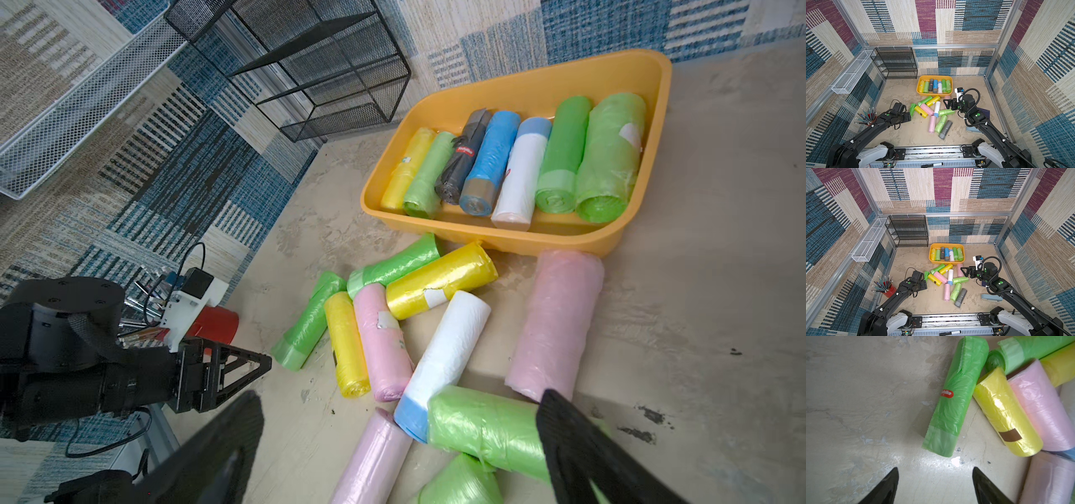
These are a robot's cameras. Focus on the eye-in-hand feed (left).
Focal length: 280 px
teleop check: sideways distance from claw to the pink roll at (554, 323)? Measure in mm. Roughly is fine.
Answer: Maybe 138mm to the right.
Should the jaws be shifted right to match up with the storage box at (545, 73)?
Answer: Yep
how far till the fingertips are even with the storage box at (545, 73)
Measure in mm. Roughly is fine.
Answer: Looks like 376mm.
How far ahead, along the approach direction, is the pink roll at (554, 323) from the gripper fingers? Measure in mm. Roughly is fine.
Answer: 137mm more.
